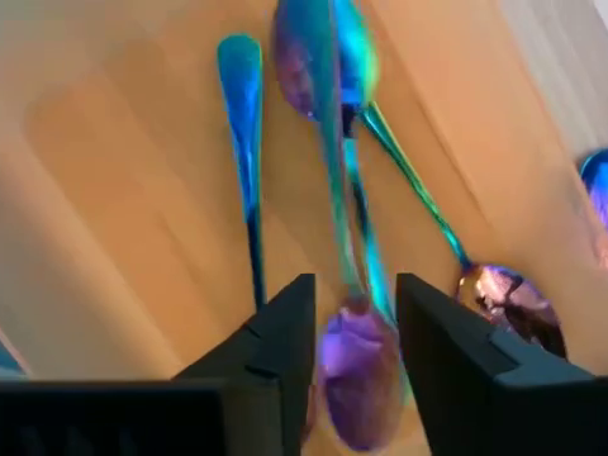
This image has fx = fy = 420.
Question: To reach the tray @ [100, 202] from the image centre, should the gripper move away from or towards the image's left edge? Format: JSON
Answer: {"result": "towards"}

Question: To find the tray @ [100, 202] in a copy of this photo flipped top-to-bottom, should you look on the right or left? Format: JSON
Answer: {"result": "left"}

